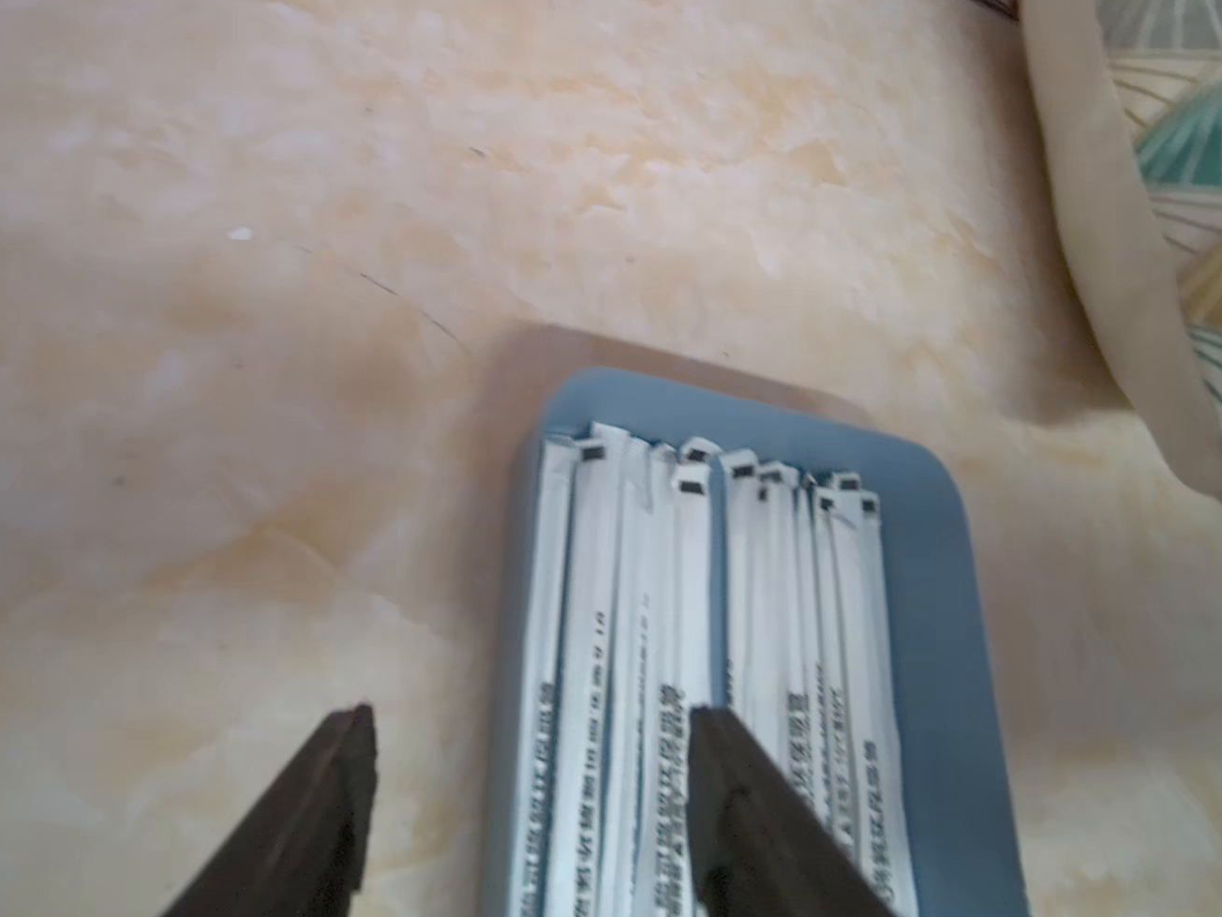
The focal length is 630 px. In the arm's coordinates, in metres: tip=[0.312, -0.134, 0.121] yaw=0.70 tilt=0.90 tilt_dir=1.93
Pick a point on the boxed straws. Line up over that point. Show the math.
Boxed straws: pixel (631, 610)
Where the gripper would land: (385, 692)
Offset right in the image ~ 0.080 m
Offset up in the image ~ 0.022 m
Image right, in the arm's axes = (cos(yaw), sin(yaw)) = (cos(0.70), sin(0.70)) = (0.765, 0.644)
Image up, in the arm's axes = (-sin(yaw), cos(yaw)) = (-0.644, 0.765)
Move = offset right * image right + offset up * image up = 0.080 * (0.765, 0.644) + 0.022 * (-0.644, 0.765) = (0.047, 0.068) m
Goal = tip + move = (0.312, -0.134) + (0.047, 0.068) = (0.359, -0.066) m
Length of the move = sqrt(0.047**2 + 0.068**2) = 0.083 m
Lined up already (within 0.02 m)? 0.083 >= 0.02, so no
